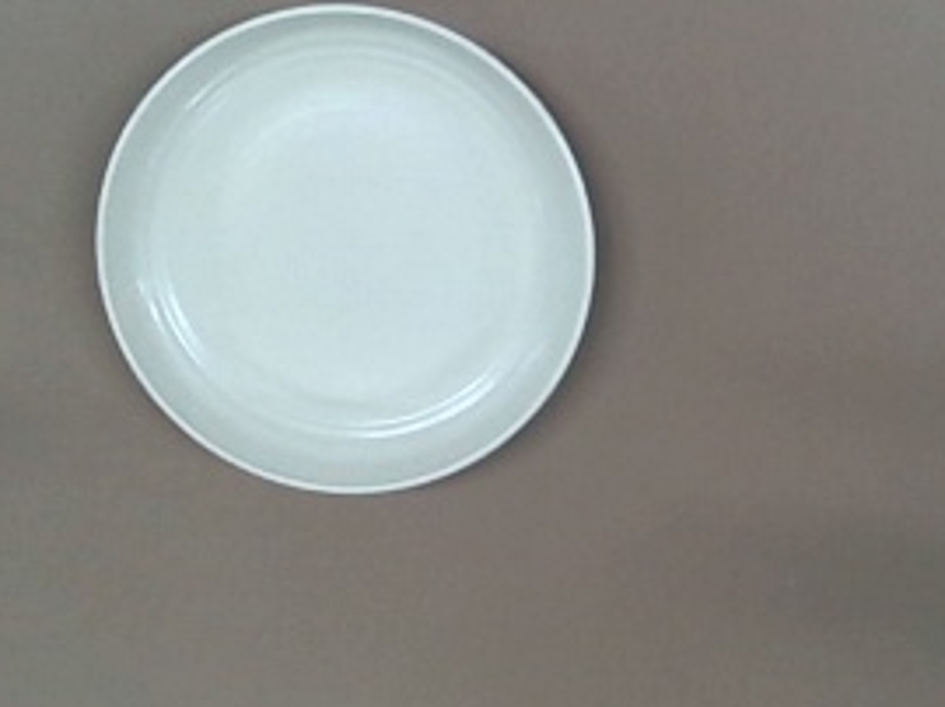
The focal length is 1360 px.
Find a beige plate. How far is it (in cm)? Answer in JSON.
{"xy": [344, 250], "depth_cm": 56.5}
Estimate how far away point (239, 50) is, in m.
0.537
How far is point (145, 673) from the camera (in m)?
0.611
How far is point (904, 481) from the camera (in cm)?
58.7
